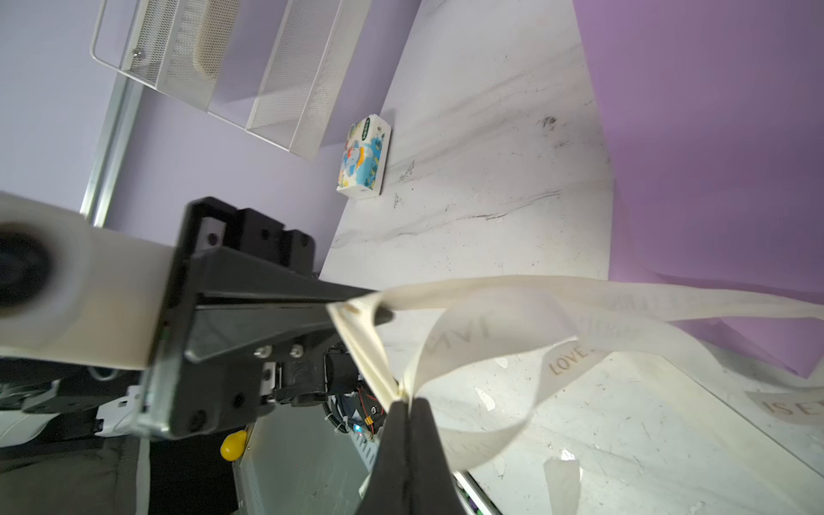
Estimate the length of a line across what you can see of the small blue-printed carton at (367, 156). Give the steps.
True size ≈ 8.3 cm
Edge pixels: (344, 153), (385, 160)
Apparent size = √((385 - 344)² + (160 - 153)²) = 42 px
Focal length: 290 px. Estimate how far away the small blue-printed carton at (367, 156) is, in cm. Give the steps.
Distance = focal length · true size / apparent size = 290 · 8.3 / 42 = 57.3 cm
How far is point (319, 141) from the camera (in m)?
0.514
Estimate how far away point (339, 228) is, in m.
0.677
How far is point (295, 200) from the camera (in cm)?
64.5
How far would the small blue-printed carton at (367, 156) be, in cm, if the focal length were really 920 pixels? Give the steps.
Distance = focal length · true size / apparent size = 920 · 8.3 / 42 = 181.8 cm
